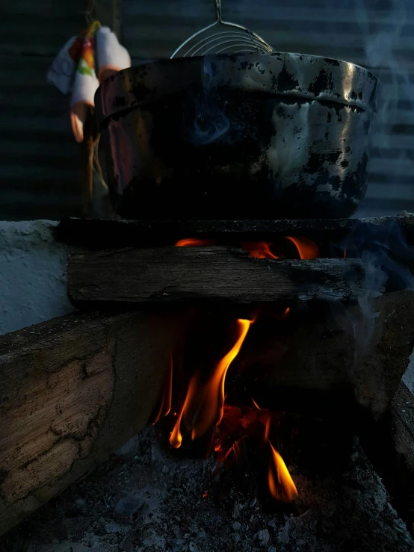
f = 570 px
What's nearer the camera in this picture, the pot rim or the spot at (57, 258)?
1) the pot rim
2) the spot at (57, 258)
1)
Distance from camera: which is greater, the spot at (187, 201) or the spot at (91, 338)?
1) the spot at (91, 338)
2) the spot at (187, 201)
2)
The pot rim at (241, 78) to the wooden log at (207, 276), how far?
1) 0.143 m
2) 0.320 m
3) 0.096 m
4) 0.214 m
4)
What distance is the large metal pot at (237, 137) from the camera at?
1) 1.322 m
2) 0.622 m
2)
